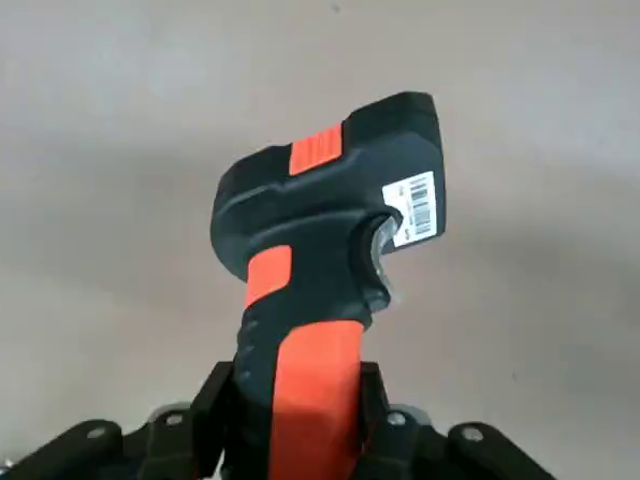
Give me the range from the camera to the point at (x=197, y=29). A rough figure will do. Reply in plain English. In this image, the depth of the point at (x=197, y=29) is roughly 42 cm.
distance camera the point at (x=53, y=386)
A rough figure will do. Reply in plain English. From where the picture was taken, the point at (x=53, y=386) is about 53 cm away.
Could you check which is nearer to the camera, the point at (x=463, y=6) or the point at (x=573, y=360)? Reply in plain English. The nearer to the camera, of the point at (x=463, y=6) and the point at (x=573, y=360), is the point at (x=463, y=6).
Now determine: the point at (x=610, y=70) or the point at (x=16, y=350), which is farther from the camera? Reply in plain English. Comparing the point at (x=16, y=350) and the point at (x=610, y=70), the more distant object is the point at (x=16, y=350).
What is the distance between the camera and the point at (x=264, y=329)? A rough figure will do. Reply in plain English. The point at (x=264, y=329) sits 14 cm from the camera.
